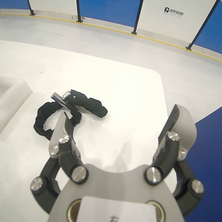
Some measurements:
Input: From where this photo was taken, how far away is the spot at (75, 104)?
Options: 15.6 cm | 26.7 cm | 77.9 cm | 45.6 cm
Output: 26.7 cm
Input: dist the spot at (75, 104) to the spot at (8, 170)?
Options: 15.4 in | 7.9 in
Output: 7.9 in
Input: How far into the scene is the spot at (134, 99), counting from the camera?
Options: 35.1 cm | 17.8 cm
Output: 35.1 cm
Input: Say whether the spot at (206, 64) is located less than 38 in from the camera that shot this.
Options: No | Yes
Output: No
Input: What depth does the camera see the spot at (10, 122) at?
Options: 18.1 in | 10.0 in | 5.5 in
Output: 10.0 in
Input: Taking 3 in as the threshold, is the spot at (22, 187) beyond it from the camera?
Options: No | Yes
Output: Yes
